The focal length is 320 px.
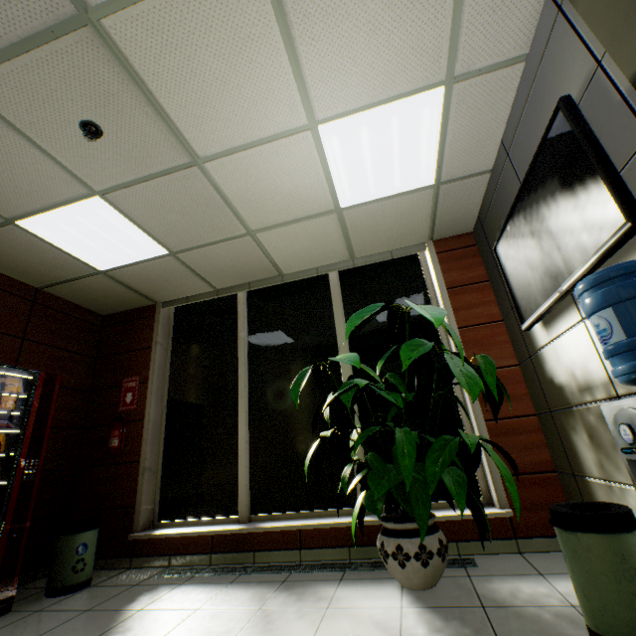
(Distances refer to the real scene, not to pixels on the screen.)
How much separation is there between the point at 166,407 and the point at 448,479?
3.67 meters

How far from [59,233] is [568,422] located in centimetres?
497

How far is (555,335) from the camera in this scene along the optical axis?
2475 millimetres

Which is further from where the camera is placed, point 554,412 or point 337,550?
point 337,550

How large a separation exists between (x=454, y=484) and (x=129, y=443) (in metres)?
3.92

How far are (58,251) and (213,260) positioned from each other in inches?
63.8

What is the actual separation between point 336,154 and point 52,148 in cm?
219

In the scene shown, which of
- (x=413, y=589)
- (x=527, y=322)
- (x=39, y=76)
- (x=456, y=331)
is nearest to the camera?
(x=39, y=76)

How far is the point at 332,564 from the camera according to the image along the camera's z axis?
291 centimetres

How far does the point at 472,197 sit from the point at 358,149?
147 cm

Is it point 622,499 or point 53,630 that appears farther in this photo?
point 53,630

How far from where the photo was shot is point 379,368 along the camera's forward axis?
308cm

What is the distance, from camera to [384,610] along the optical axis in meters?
2.06

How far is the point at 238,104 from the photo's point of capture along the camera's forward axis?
7.36 ft

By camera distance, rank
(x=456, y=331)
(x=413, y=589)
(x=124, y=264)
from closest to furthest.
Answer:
(x=413, y=589) → (x=456, y=331) → (x=124, y=264)

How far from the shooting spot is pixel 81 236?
10.8 ft

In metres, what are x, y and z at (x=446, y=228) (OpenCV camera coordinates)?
(1.54, -1.08, 3.81)

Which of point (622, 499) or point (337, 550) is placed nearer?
point (622, 499)

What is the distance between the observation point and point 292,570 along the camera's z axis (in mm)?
2873

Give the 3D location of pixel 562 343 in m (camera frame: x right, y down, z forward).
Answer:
(1.84, 0.19, 2.38)

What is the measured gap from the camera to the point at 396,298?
161 inches

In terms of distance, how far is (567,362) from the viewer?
93.2 inches

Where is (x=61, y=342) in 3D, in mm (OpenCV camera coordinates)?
(-3468, 329, 4293)
